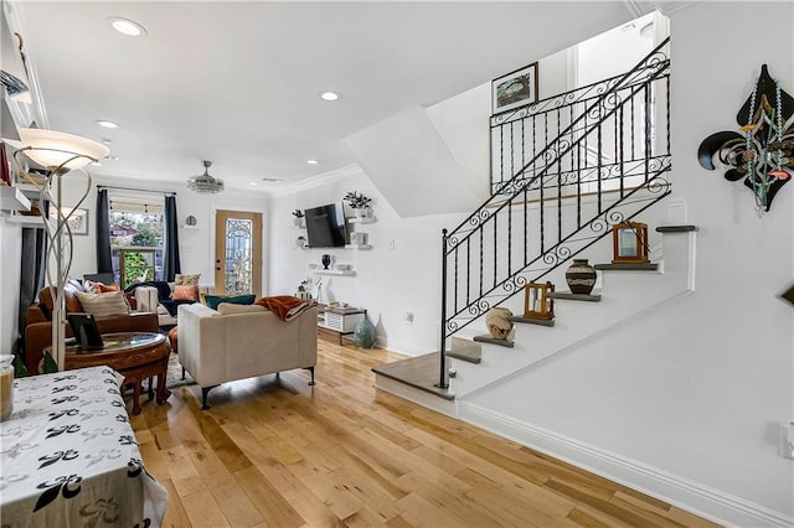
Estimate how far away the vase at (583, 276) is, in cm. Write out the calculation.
Opposite edges: (581, 258), (581, 294)
Actual size ≈ 22.4 cm
Apparent size = 294 − 258 = 36 px
Focal length ≈ 380 px
Distance = focal length × actual size / apparent size = 380 × 22.4 / 36 = 236.4 cm
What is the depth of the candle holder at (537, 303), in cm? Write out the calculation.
Opposite edges: (539, 282), (539, 320)
Actual size ≈ 26.2 cm
Apparent size = 320 − 282 = 38 px
Distance = focal length × actual size / apparent size = 380 × 26.2 / 38 = 262.0 cm
